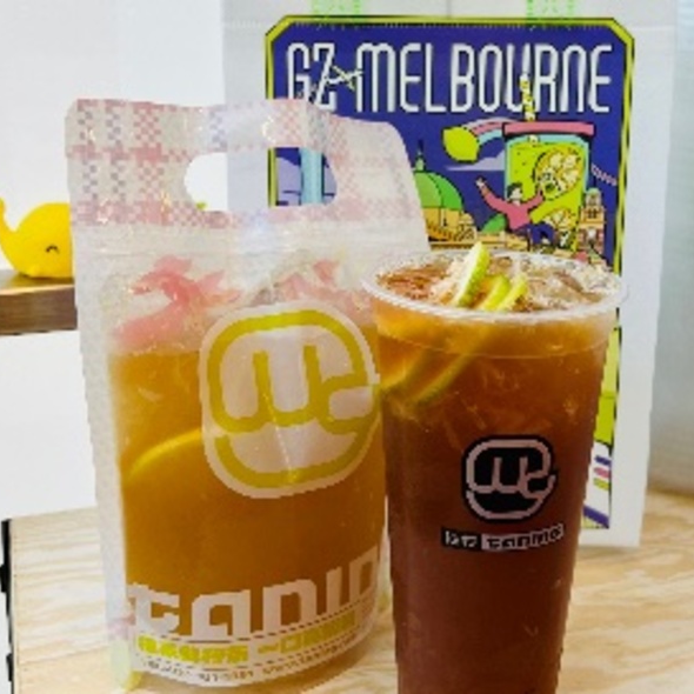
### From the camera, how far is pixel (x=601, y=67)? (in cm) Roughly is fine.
81

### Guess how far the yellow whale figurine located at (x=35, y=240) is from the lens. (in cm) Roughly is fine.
98

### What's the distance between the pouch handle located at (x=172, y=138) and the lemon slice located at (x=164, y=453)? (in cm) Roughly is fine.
13

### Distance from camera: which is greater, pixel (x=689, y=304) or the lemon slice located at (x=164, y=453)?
pixel (x=689, y=304)

